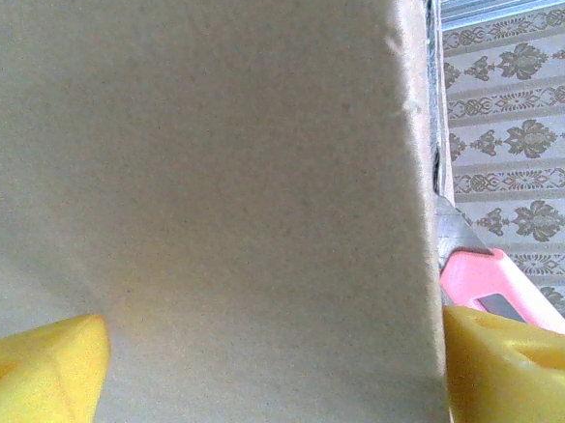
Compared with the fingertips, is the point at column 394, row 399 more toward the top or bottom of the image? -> The point at column 394, row 399 is nearer the bottom of the image than the fingertips.
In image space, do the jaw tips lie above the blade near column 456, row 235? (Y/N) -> N.
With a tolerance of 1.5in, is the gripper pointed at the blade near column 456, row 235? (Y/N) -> N
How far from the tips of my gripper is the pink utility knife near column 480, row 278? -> The fingertips are 8cm from the pink utility knife near column 480, row 278.
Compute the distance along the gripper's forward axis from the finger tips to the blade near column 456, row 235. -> Looks like 4cm.
